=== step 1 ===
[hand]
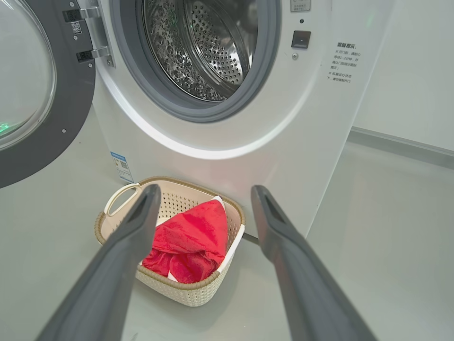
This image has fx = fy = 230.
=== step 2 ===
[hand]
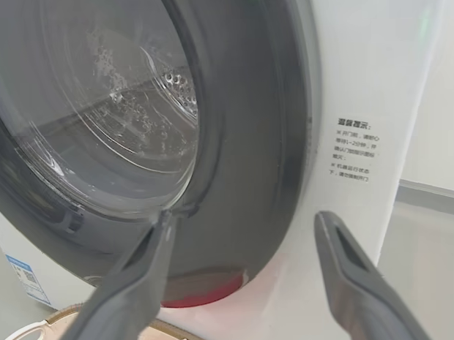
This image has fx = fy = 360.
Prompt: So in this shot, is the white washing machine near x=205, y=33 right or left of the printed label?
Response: Left.

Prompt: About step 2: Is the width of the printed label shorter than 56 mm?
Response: Yes.

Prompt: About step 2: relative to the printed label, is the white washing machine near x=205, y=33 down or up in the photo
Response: Up.

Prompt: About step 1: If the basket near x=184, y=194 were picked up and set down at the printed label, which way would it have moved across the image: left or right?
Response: Right.

